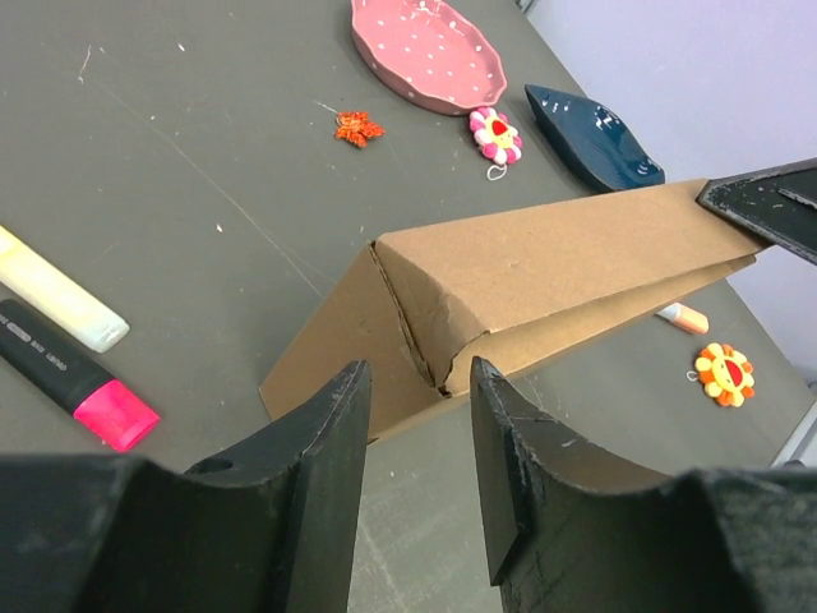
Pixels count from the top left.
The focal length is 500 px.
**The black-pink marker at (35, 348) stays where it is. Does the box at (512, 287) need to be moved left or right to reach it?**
Left

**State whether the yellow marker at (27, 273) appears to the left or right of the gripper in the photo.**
Left

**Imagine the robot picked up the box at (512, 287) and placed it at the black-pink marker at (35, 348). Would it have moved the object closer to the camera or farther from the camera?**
Farther

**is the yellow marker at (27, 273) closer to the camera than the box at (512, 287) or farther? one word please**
Farther

